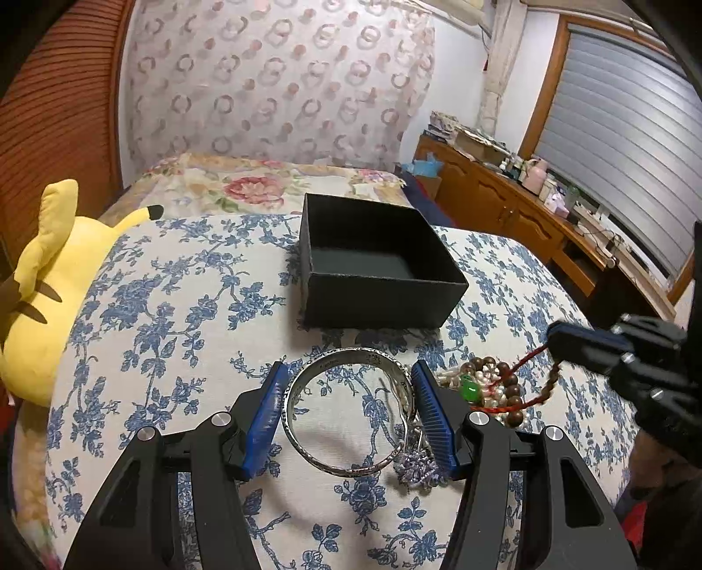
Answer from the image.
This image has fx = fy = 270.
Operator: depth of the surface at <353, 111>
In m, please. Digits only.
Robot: 1.705
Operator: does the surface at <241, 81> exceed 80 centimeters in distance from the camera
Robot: Yes
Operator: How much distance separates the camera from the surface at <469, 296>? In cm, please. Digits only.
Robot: 29.2
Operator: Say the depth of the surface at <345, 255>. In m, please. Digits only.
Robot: 0.290
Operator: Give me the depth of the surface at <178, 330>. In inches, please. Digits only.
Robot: 7.1
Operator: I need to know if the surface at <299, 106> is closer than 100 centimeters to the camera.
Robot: No
